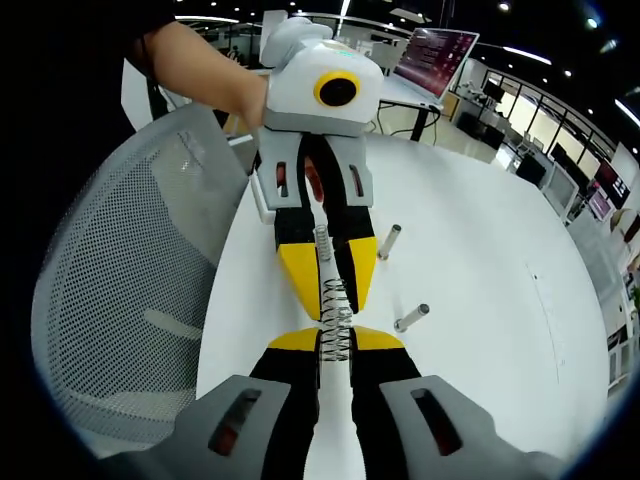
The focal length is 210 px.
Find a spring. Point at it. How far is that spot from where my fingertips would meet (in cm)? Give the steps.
Where the fingertips would meet: at (335, 333), depth ≈ 12.5 cm
Spring: at (336, 312), depth ≈ 12.5 cm
Ahead = object depth − fingertip depth = 12.5 − 12.5 = 0.0 cm
Right of the fingertips ≈ 0.1 cm
Down from the fingertips ≈ -1.5 cm
Straight-line distance = √(ahead² + right² + down²) = √(0.0² + 0.1² + (-1.5)²) = 1.5 cm
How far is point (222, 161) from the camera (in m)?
0.289
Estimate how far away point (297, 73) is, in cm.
9.1
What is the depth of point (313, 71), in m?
0.091
